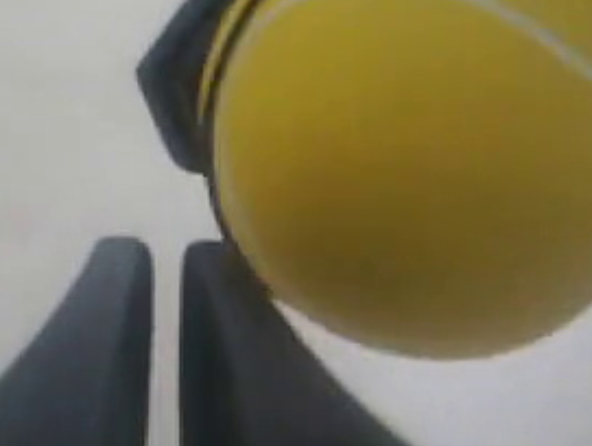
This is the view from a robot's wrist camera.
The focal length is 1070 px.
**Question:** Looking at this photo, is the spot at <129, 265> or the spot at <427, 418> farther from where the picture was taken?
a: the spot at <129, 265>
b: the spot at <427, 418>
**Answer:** b

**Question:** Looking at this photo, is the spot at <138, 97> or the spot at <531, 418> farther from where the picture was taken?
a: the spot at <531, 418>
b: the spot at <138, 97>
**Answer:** b

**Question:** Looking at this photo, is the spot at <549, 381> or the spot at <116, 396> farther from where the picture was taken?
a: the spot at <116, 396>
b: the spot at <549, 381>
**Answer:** b

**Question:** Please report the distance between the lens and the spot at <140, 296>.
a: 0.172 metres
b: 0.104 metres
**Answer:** b

